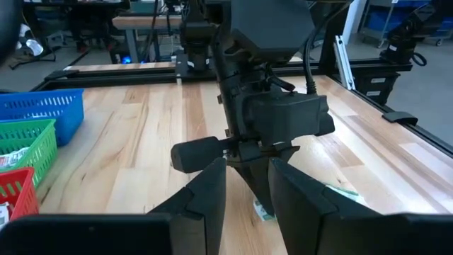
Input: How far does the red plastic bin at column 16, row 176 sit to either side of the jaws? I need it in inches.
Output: From here, 9.0 in left.
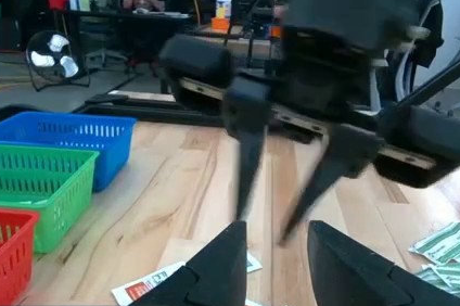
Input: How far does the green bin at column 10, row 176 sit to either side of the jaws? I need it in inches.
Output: From here, 10.4 in left.
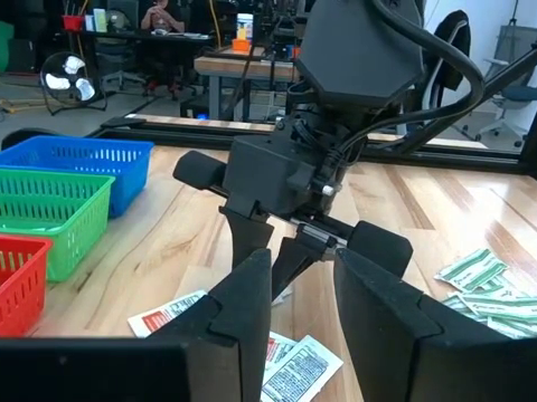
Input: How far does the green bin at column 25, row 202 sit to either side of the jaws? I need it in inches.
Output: From here, 10.5 in left.
